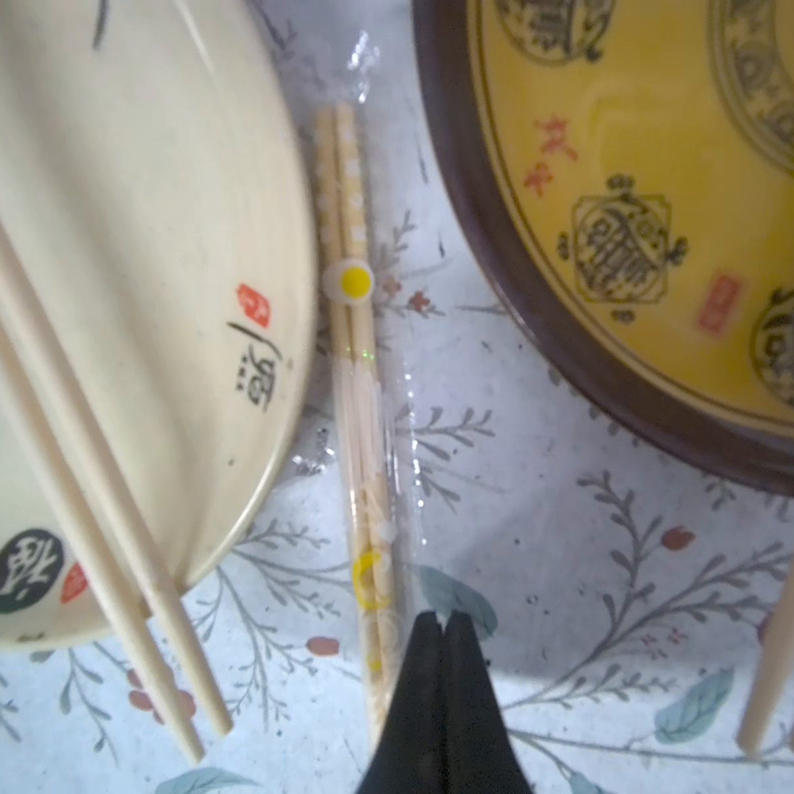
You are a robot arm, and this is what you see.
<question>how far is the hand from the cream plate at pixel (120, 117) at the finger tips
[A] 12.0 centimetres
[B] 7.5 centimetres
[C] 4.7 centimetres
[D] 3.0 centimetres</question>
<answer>A</answer>
